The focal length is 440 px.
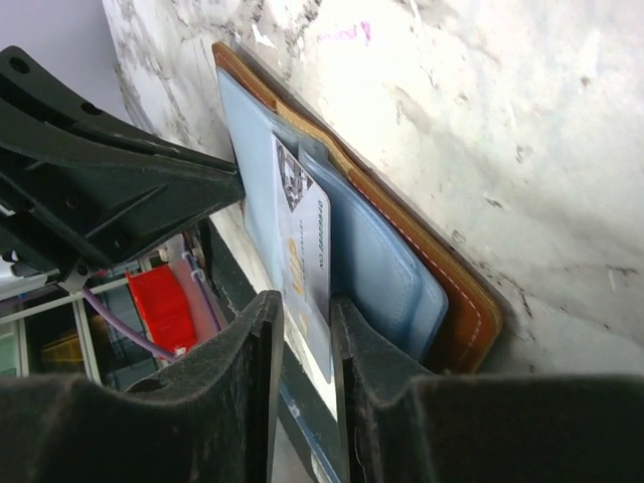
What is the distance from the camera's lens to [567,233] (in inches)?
2.92

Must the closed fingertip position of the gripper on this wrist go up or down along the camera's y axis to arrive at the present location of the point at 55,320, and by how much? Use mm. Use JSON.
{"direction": "down", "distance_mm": 430}

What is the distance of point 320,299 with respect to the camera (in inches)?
6.02

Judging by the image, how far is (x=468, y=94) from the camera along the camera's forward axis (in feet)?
0.272

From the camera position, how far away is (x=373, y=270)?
0.122 m

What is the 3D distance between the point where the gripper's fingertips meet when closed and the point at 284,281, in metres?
0.041

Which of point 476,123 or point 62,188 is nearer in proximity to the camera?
point 476,123

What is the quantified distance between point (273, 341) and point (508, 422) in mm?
93

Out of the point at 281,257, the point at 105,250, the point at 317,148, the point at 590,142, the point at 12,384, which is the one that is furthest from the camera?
the point at 105,250

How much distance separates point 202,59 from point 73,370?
2573 mm

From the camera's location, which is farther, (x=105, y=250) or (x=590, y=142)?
(x=105, y=250)

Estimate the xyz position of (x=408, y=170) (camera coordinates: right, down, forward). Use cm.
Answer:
(2.1, -1.7, 10.7)

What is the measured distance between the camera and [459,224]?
0.097 m

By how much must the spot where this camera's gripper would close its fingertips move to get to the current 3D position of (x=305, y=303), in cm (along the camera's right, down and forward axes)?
(-0.1, 0.5, 2.3)

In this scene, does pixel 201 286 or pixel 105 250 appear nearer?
pixel 105 250

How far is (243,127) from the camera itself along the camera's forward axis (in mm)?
177

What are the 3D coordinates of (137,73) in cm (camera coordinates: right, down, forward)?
(-19.5, -17.7, 45.9)

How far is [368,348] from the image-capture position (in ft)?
0.301

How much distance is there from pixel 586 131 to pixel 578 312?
32mm

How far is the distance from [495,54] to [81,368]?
2708 mm

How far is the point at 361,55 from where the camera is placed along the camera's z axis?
0.109 metres

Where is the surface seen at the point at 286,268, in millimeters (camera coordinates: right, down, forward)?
(-15, 11, 180)

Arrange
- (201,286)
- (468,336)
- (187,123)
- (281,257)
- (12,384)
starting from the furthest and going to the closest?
(201,286), (187,123), (281,257), (468,336), (12,384)

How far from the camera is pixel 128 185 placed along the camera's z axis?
0.197 meters

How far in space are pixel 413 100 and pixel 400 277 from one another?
43mm

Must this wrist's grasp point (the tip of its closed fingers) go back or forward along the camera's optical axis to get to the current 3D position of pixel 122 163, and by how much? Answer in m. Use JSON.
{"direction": "forward", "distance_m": 0.039}

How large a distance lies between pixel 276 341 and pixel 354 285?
0.029 m
